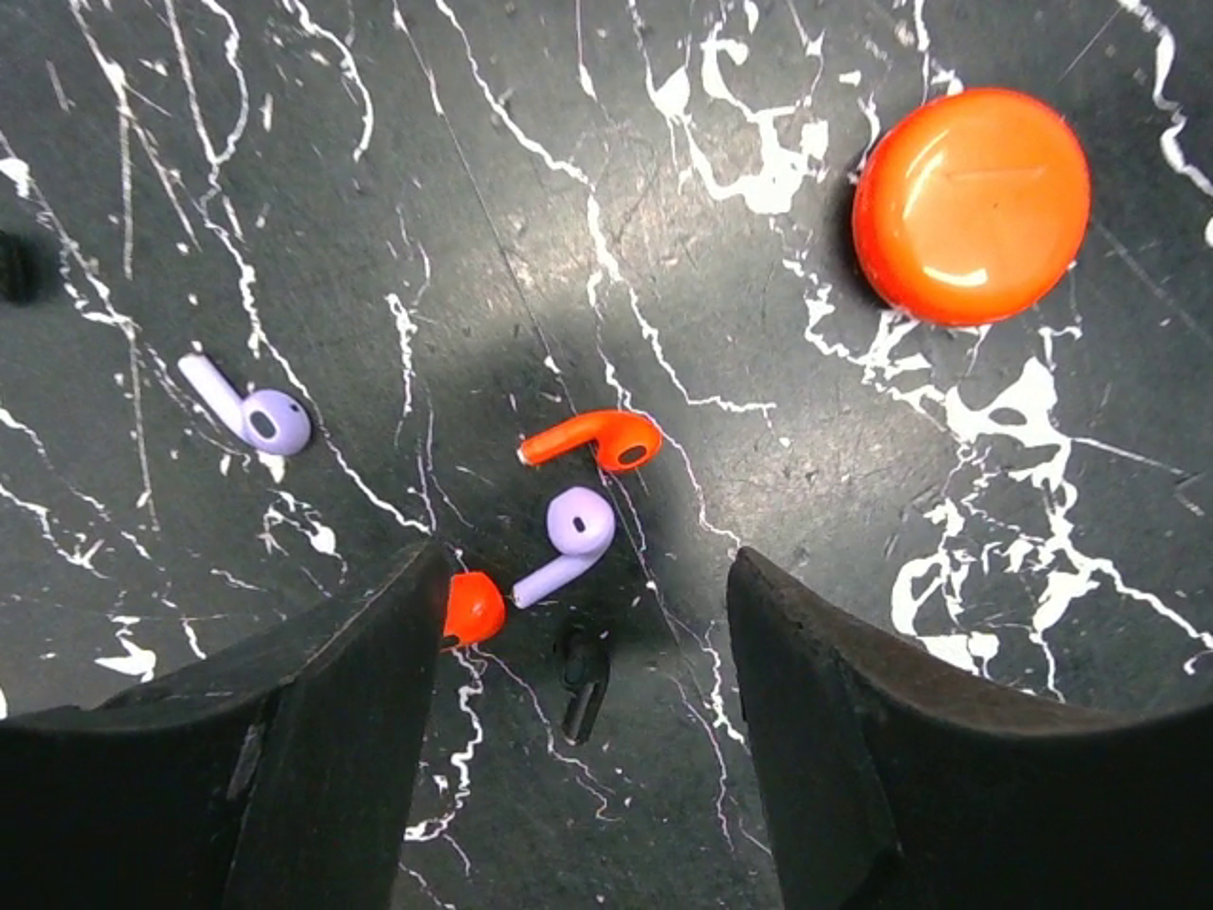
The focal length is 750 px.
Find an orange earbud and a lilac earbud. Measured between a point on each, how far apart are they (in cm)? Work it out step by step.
Orange earbud: pixel (630, 436), depth ≈ 16.5 cm
Lilac earbud: pixel (271, 421), depth ≈ 15.8 cm
Difference in the image plane ≈ 7.7 cm
Depth difference = 16.5 − 15.8 = 0.7 cm
Distance = √(difference in the image plane² + depth difference²) = √(7.7² + 0.7²) = 7.7 cm
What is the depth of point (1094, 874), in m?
0.044
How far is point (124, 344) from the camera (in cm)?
16.8
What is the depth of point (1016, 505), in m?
0.186
